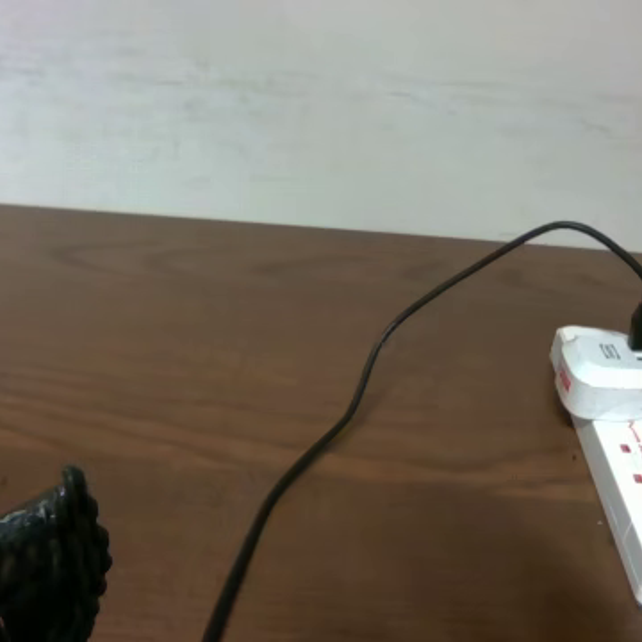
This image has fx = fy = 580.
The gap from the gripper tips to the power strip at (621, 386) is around 26.7 cm.
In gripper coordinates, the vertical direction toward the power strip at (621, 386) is down.
